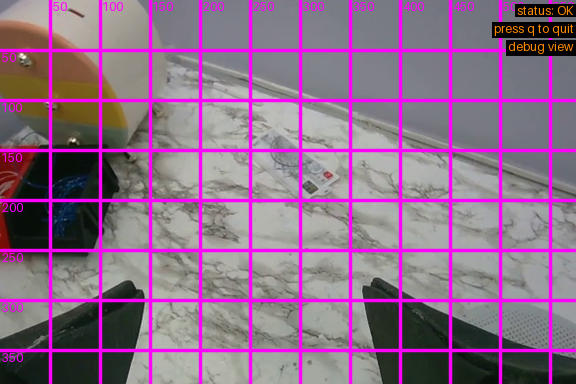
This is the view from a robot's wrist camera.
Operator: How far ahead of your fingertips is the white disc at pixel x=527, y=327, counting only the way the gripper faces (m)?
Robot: About 0.112 meters
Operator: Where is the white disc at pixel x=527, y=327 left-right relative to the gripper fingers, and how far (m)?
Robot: Right: 0.297 meters
